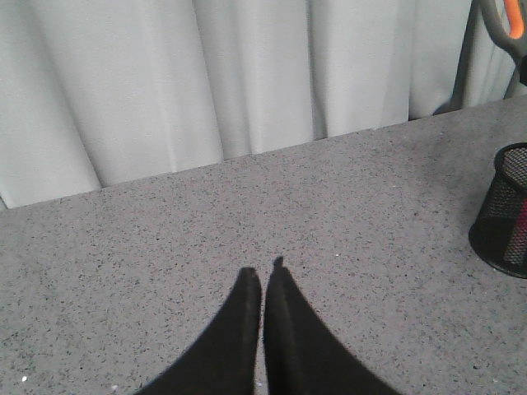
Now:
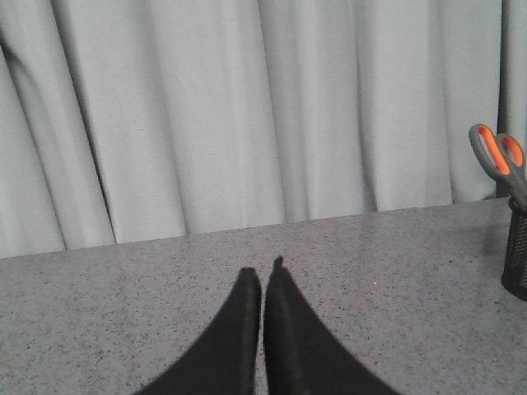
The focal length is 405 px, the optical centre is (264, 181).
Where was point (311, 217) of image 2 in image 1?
[254, 150]
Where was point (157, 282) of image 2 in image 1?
[70, 275]
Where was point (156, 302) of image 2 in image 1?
[73, 310]
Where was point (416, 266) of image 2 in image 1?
[379, 223]
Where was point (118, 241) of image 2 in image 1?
[9, 205]
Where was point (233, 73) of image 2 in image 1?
out of view
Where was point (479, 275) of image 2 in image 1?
[447, 233]
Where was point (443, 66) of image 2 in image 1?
out of view
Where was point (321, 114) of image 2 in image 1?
[265, 26]
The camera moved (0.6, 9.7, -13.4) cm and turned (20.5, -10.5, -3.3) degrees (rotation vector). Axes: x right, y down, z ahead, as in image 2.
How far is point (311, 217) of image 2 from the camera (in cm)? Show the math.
Match in image 1: (254, 150)
Lens distortion: small
Without the rotation = (254, 150) rotated by (-20.5, 10.5, 3.3) degrees = (328, 301)
Parallax in y = 301 - 217 = 84 px
Pixels from centre = 301 - 181 = 120 px
Depth = (focal length * move down - pixels from centre * move ahead) / parallax = (405 * 9.7 - 120 * (-13.4)) / 84 = (3928.5 - (-1608)) / 84 = 5536.5 / 84 = 65.9 cm
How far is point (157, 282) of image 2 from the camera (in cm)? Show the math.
Match in image 1: (70, 275)
Lens distortion: small
Without the rotation = (70, 275) rotated by (-20.5, 10.5, 3.3) degrees = (124, 424)
Parallax in y = 424 - 282 = 142 px
Pixels from centre = 424 - 181 = 243 px
Depth = (focal length * move down - pixels from centre * move ahead) / parallax = (405 * 9.7 - 243 * (-13.4)) / 142 = (3928.5 - (-3256.2)) / 142 = 7184.7 / 142 = 50.6 cm
